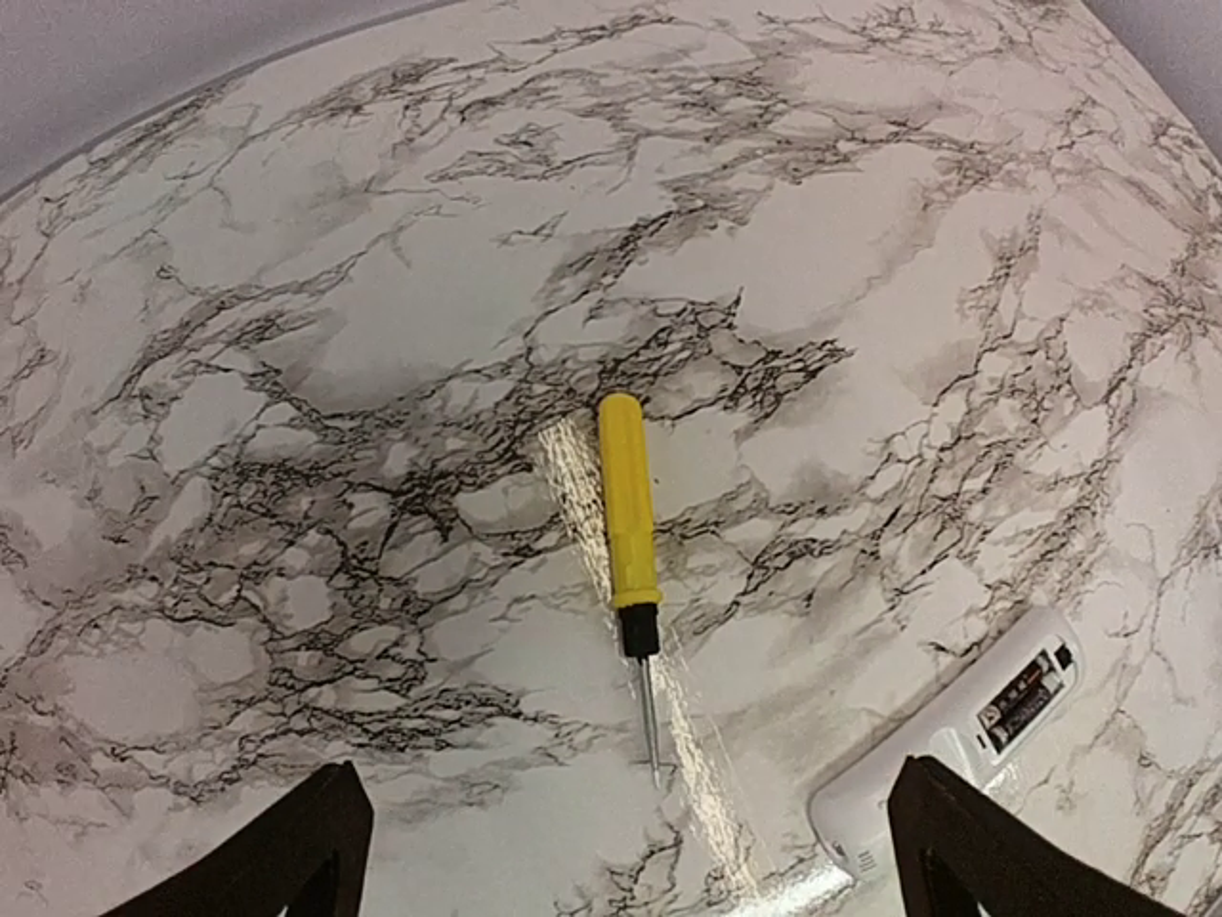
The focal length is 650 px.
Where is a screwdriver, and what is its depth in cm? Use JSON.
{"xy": [621, 425], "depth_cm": 24.2}
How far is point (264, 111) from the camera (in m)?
0.30
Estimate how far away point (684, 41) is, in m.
0.34
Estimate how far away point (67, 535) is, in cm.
22.3
